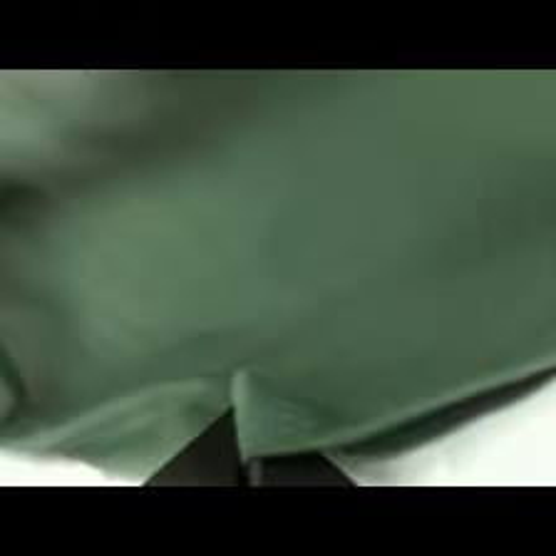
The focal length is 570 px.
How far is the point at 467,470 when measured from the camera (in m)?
0.248

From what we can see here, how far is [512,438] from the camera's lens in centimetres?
23.3
